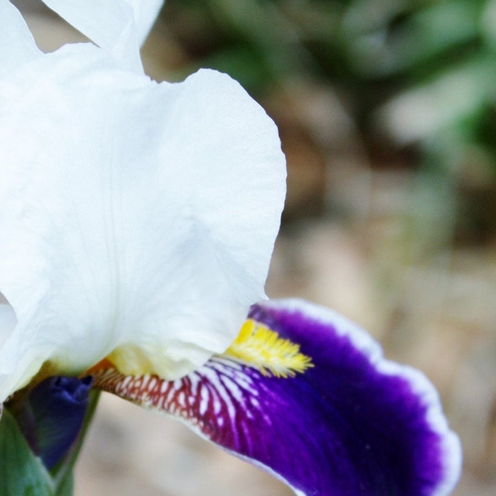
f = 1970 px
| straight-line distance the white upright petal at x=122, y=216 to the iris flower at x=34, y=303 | 20 millimeters |
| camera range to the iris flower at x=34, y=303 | 298 millimeters |
